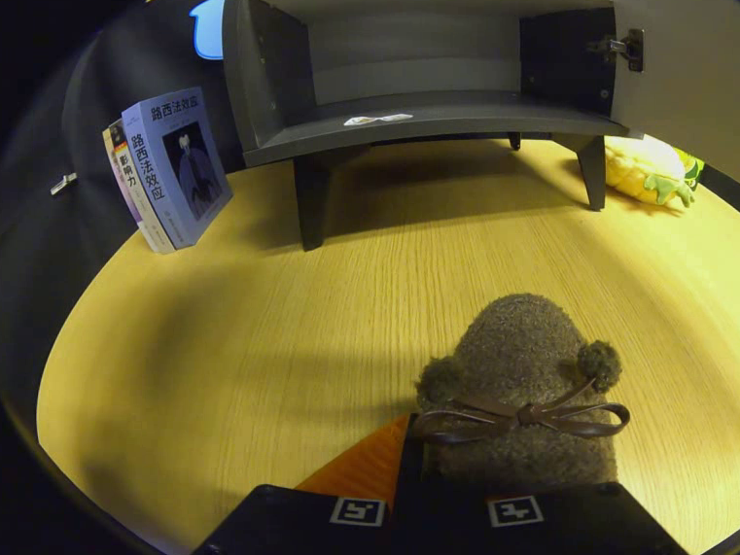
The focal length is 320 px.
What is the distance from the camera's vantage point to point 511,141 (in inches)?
19.33

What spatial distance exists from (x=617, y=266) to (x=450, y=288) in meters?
0.16

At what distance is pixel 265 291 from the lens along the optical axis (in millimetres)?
283

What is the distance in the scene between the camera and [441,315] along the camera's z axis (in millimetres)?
225

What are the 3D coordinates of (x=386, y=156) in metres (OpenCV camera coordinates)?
(0.018, -0.226, 0.490)

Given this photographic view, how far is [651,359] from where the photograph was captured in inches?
5.88

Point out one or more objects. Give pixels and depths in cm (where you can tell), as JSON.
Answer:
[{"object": "grey shoe cabinet", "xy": [271, 69]}, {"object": "wooden table", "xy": [224, 350], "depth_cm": 23.6}, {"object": "brown fuzzy shoe", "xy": [516, 350]}, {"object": "yellow pineapple plush", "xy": [648, 172], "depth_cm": 25.9}]

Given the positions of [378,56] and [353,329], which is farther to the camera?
[378,56]

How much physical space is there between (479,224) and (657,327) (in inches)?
8.15

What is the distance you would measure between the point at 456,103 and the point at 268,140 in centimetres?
19.4

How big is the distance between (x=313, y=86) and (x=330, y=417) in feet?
1.68

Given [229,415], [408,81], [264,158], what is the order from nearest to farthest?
1. [229,415]
2. [264,158]
3. [408,81]

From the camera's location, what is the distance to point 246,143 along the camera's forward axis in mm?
220

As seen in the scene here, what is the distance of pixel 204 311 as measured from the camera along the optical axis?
27.7cm

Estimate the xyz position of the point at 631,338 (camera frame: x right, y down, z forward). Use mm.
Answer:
(184, 51, 168)

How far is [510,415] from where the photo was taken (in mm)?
102

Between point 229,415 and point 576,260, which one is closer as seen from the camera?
point 229,415

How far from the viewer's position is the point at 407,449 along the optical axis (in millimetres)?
104
